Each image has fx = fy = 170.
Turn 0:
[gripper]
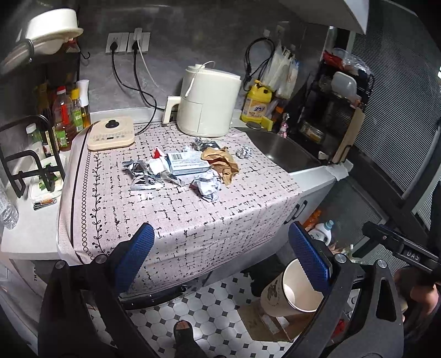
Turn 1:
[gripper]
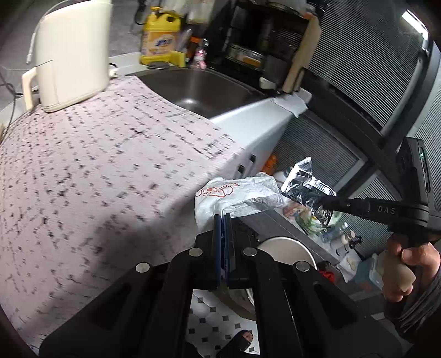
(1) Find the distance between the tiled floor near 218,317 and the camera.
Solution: Around 29.8 inches.
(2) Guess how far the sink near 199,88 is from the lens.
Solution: 23.4 inches or so.
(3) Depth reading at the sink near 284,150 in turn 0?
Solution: 34.8 inches, roughly.
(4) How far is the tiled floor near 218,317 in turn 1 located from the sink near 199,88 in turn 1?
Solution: 47.2 inches
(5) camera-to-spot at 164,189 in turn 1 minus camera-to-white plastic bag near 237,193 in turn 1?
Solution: Roughly 2.2 inches.
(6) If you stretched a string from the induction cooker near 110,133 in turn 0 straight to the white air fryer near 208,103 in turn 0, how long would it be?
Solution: They're about 13.9 inches apart.
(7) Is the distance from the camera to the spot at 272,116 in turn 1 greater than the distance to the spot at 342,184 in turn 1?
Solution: nope
